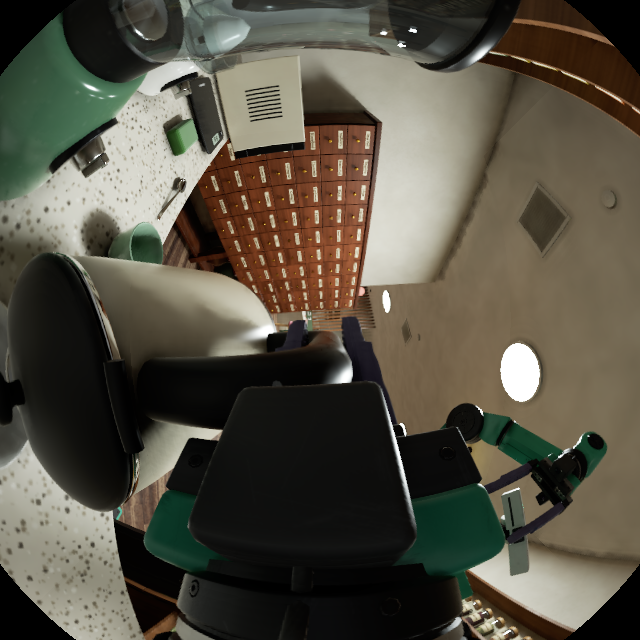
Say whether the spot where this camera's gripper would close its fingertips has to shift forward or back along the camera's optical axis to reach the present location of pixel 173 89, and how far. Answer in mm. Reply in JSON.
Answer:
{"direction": "forward", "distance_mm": 50}

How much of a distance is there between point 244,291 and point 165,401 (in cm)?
15.8

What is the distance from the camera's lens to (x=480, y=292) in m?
2.035

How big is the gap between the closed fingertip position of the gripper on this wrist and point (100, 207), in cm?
32.4

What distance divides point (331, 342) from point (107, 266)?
0.336 feet

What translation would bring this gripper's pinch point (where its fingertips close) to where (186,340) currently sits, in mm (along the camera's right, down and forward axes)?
(-63, 3, -72)

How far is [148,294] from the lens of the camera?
8.4 cm

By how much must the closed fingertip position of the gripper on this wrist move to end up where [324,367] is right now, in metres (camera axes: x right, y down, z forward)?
(-0.002, 0.008, -0.094)

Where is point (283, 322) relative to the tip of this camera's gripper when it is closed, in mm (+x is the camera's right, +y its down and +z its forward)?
(-997, 62, 6389)

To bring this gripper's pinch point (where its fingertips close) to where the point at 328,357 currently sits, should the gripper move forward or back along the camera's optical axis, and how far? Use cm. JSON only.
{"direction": "back", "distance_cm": 9.0}

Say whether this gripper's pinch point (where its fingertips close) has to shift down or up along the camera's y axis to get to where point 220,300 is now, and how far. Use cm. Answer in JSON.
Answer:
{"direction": "up", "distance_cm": 1.9}

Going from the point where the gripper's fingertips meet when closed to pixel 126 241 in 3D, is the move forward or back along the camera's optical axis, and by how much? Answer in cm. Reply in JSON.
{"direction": "forward", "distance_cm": 4.2}

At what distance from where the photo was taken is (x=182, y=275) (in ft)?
0.426

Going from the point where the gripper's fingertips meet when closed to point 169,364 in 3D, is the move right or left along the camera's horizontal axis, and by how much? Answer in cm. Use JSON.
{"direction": "left", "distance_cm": 5.2}

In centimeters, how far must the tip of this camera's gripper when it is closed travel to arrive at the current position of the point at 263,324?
6.5

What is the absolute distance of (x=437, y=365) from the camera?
3.109m

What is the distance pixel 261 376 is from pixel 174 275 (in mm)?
97

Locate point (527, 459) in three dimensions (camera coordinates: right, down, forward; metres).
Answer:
(0.406, 0.273, 0.293)

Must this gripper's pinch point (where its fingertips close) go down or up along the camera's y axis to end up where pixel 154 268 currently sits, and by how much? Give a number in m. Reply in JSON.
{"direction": "up", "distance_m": 0.034}

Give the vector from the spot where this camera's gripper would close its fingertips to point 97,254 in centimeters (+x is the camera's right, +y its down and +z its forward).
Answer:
(-28.0, -8.8, 3.5)
